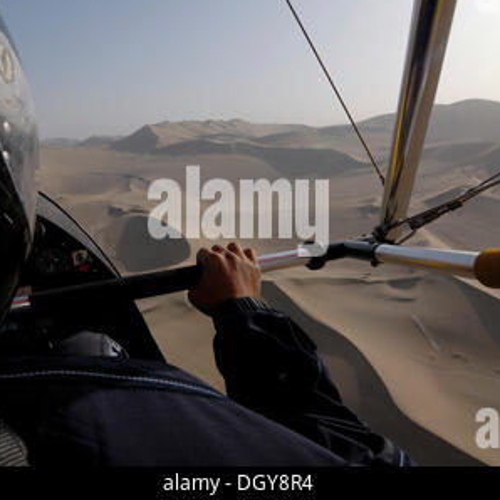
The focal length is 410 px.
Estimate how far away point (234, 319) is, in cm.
46.9
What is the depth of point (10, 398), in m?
0.343
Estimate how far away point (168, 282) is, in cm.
51.8
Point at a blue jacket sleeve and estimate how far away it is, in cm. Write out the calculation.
Location: (291, 381)
Edge pixels: (215, 311), (405, 465)
Apparent size = √((405 - 215)² + (465 - 311)²) = 245 px
True size ≈ 27.0 cm
Distance from the camera = focal length × true size / apparent size = 410 × 27.0 / 245 = 45.2 cm
